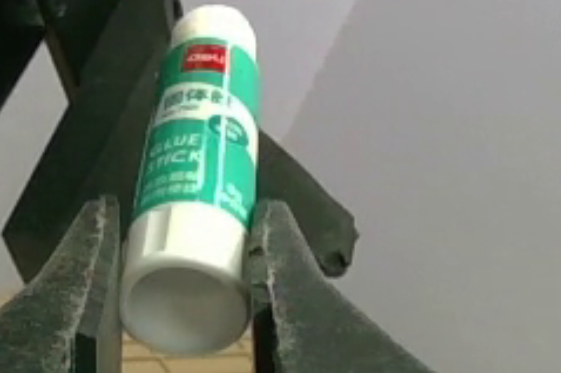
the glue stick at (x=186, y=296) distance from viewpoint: 12 cm
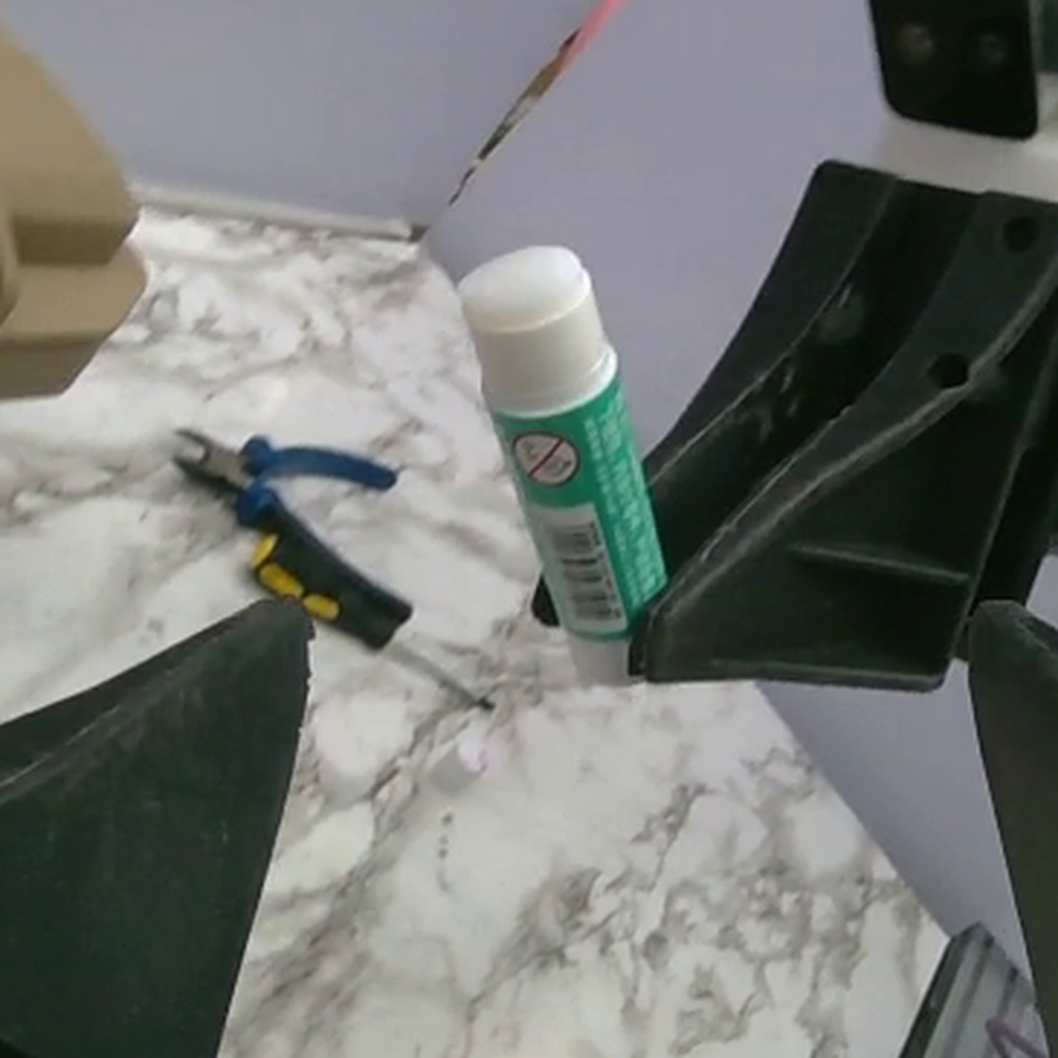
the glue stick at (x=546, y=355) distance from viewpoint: 15 cm
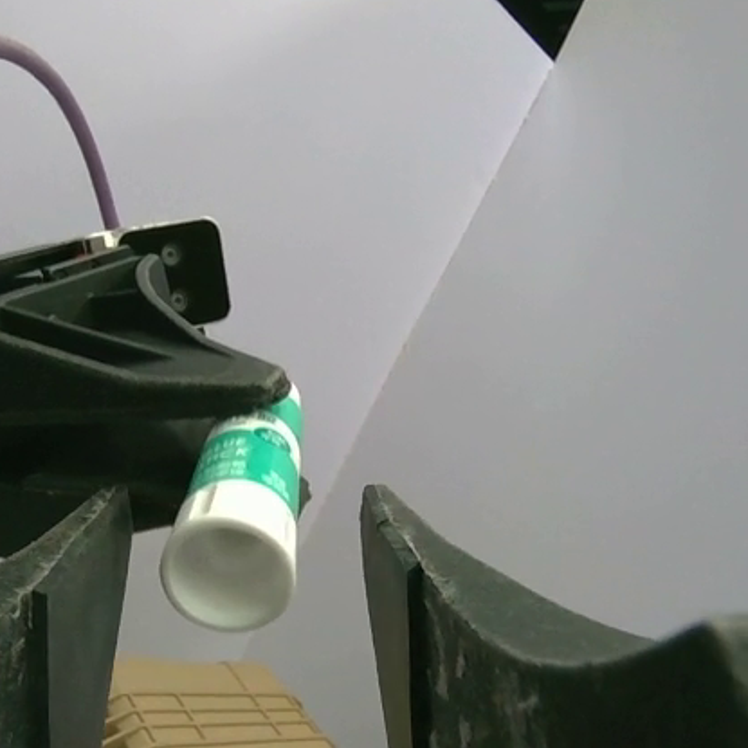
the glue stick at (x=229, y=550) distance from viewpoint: 10 cm
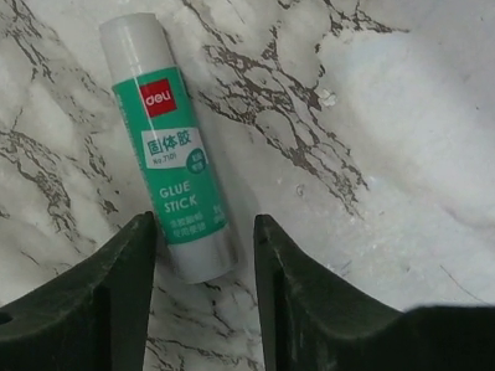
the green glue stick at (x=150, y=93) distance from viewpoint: 13 cm
